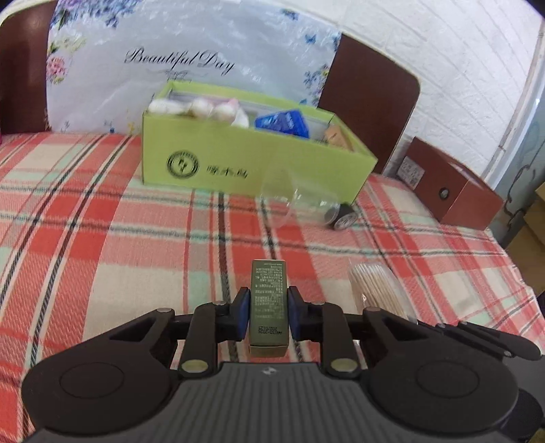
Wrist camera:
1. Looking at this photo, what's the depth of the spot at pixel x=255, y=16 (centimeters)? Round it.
Approximately 27 cm
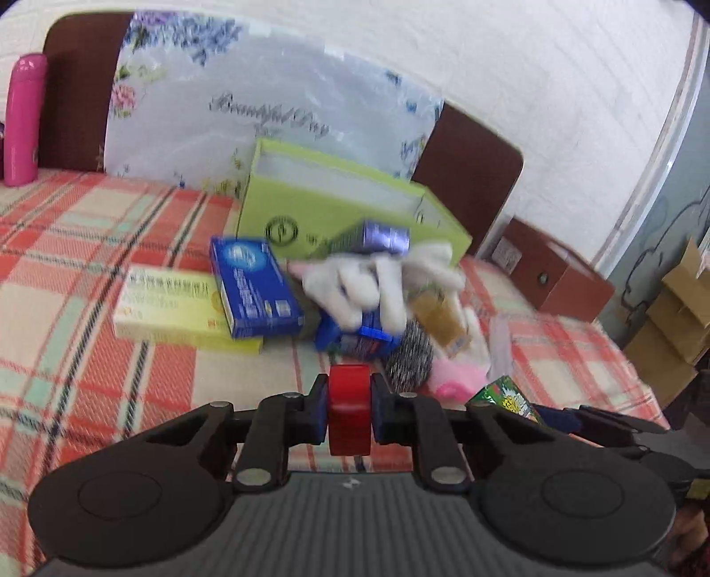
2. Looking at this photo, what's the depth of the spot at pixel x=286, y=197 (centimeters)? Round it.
Approximately 31 cm
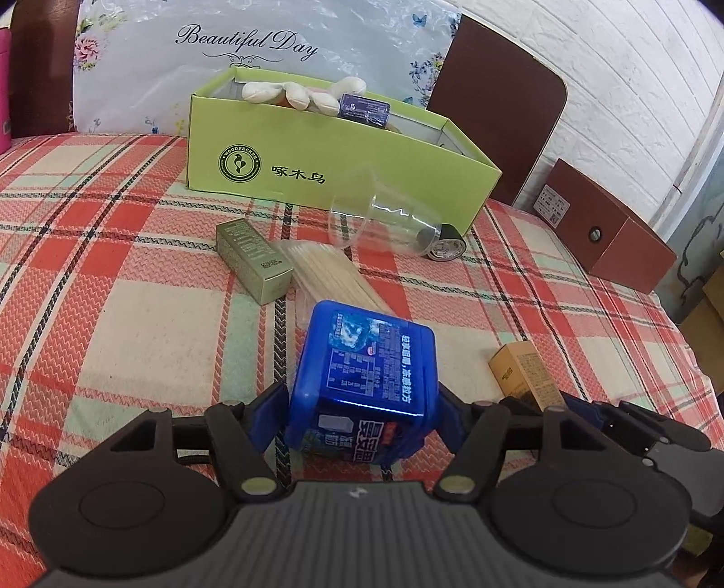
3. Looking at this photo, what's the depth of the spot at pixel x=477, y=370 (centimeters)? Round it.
Approximately 22 cm
